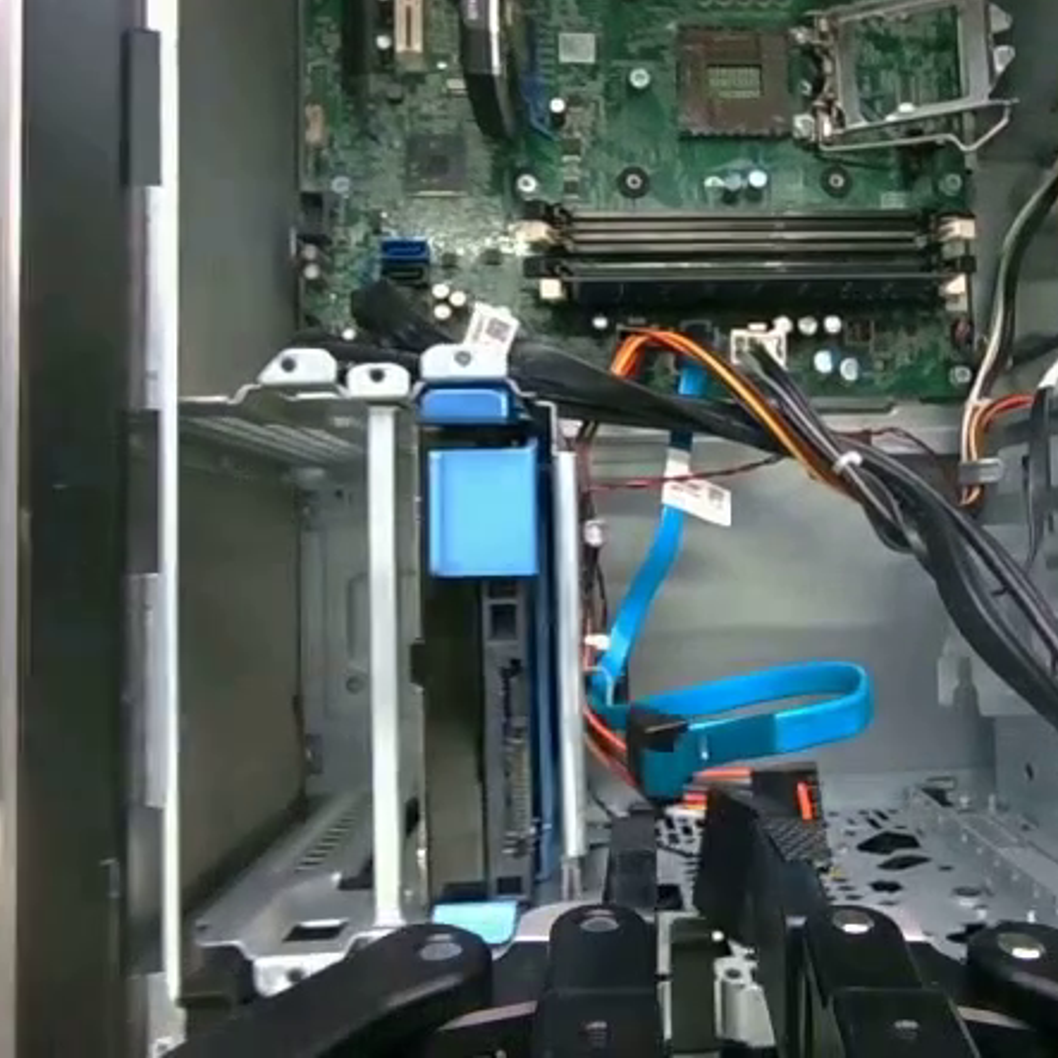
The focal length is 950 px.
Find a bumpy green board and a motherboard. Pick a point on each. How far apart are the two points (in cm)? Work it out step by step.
Bumpy green board: pixel (402, 161), depth ≈ 34.0 cm
Motherboard: pixel (598, 125), depth ≈ 34.5 cm
Offset across the image ≈ 7.2 cm
Depth offset = 34.5 - 34.0 = 0.5 cm
Distance = sqrt(offset across the image^2 + depth offset^2) = sqrt(7.2^2 + 0.5^2) = 7.2 cm
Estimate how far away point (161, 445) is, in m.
0.183
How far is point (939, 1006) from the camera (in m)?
0.092
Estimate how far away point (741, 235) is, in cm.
33.6
